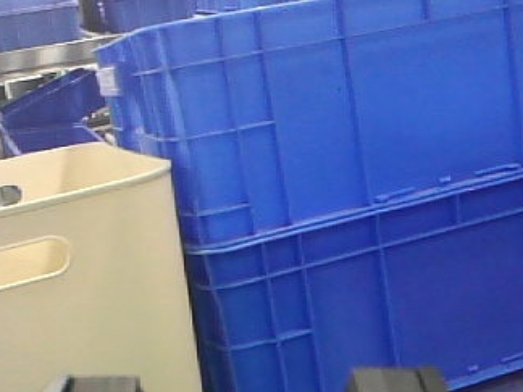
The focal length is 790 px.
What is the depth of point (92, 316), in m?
0.500
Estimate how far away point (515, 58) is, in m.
0.611
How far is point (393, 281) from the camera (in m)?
0.606
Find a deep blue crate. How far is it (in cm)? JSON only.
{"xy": [480, 281], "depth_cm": 63.0}
